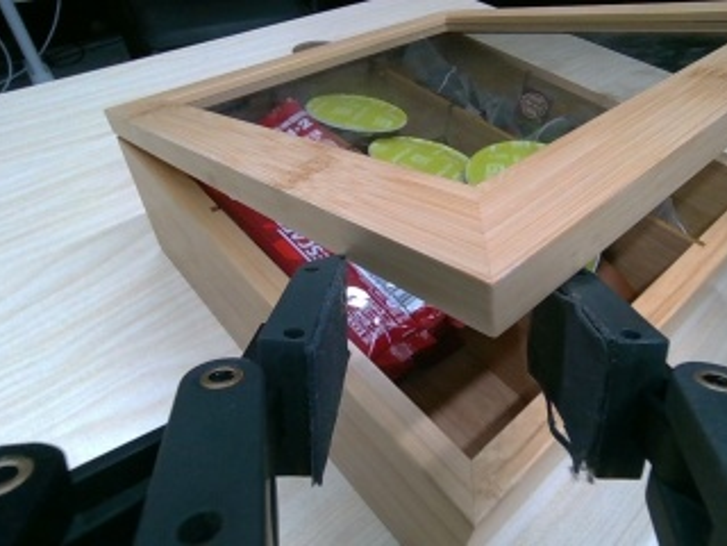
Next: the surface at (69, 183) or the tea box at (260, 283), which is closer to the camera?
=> the tea box at (260, 283)
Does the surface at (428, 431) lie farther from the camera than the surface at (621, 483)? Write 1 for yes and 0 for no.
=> 0
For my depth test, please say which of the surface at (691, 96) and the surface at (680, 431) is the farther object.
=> the surface at (691, 96)
